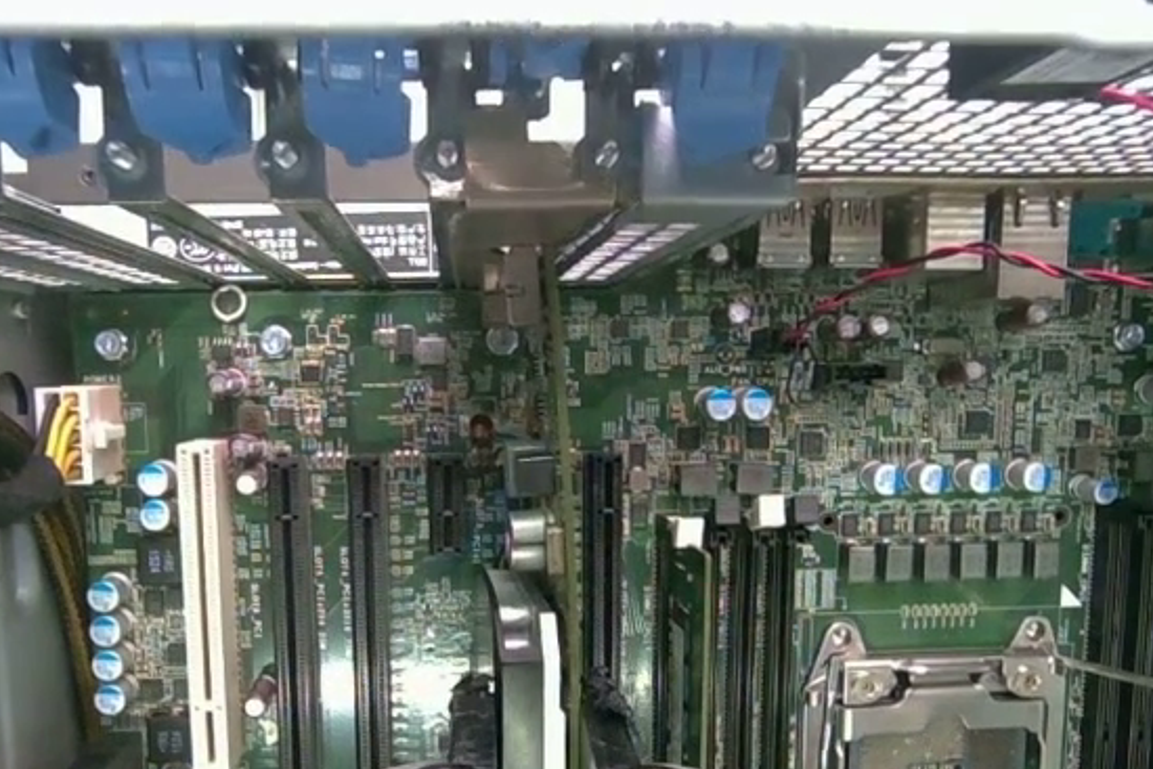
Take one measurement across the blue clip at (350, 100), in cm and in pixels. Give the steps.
True size ~ 1.1 cm
Edge pixels: (305, 105), (403, 95)
Apparent size = sqrt((403 - 305)**2 + (105 - 95)**2) = 99 px
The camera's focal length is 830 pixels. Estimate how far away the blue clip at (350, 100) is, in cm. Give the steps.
Distance from the camera = focal length * true size / apparent size = 830 * 1.1 / 99 = 9.2 cm
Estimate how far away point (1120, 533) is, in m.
0.224
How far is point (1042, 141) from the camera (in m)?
0.153
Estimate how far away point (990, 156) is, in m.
0.166
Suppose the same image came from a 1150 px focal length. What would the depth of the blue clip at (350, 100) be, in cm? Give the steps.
Distance from the camera = focal length * true size / apparent size = 1150 * 1.1 / 99 = 12.8 cm
